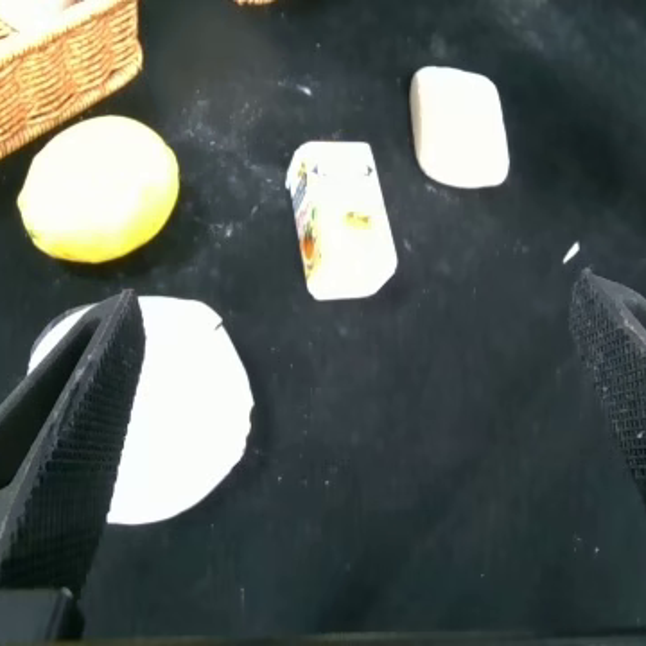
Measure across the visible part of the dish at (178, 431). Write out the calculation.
Actual size ≈ 10.2 cm
Edge pixels: (172, 517), (202, 303)
Apparent size = √((202 − 172)² + (517 − 303)²) = 216 px
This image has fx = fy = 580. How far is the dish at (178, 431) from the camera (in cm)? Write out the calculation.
Depth = focal length × actual size / apparent size = 580 × 10.2 / 216 = 27.4 cm
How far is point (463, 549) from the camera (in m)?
0.301
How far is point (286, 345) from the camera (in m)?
0.318
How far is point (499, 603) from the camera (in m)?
0.296
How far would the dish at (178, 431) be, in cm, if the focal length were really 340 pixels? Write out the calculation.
Depth = focal length × actual size / apparent size = 340 × 10.2 / 216 = 16.1 cm
